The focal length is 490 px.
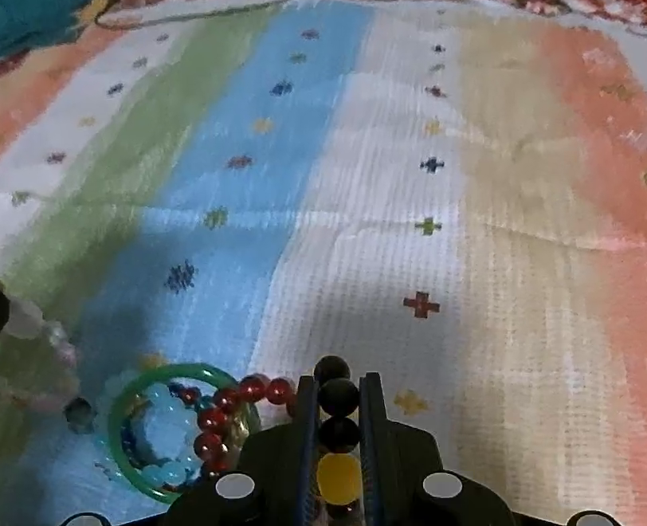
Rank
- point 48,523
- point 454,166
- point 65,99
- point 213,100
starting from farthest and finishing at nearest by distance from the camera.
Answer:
point 65,99 > point 213,100 > point 454,166 > point 48,523

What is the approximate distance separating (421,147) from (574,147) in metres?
0.126

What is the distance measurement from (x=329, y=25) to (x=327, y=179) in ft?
0.933

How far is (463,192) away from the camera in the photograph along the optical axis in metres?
0.314

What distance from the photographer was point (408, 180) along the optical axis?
326mm

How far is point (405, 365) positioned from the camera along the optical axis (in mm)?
238

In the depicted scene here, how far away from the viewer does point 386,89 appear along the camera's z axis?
1.361ft

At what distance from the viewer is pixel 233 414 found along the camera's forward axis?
22.3 cm

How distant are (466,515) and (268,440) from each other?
0.139 ft

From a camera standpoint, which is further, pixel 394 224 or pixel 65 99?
pixel 65 99

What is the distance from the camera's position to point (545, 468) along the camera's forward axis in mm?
195

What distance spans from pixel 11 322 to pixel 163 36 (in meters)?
0.509

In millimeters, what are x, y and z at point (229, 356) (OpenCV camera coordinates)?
(-50, 49, 252)

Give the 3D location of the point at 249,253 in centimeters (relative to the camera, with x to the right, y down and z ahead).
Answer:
(-4.5, -0.6, 29.7)

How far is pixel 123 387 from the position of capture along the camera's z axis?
244 mm

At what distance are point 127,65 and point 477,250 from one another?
0.449m

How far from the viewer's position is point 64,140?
41.3 centimetres

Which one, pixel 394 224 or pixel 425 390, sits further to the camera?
pixel 394 224

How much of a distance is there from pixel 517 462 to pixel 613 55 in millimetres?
492

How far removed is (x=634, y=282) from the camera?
25.4cm

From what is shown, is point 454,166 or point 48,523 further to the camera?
point 454,166

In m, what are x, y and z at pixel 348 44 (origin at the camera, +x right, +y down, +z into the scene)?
(0.025, -0.232, 0.484)

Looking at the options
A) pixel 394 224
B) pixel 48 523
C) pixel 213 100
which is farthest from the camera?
pixel 213 100
